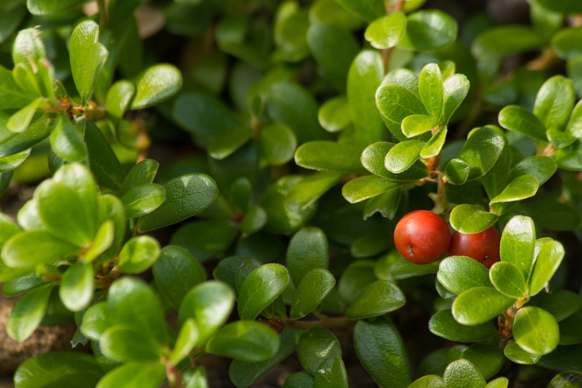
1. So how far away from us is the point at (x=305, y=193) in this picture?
11 cm
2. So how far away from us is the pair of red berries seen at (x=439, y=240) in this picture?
10 cm
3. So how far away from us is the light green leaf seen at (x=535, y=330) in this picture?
9 cm
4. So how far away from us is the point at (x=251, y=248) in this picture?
12 cm
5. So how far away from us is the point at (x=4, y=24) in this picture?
13 cm
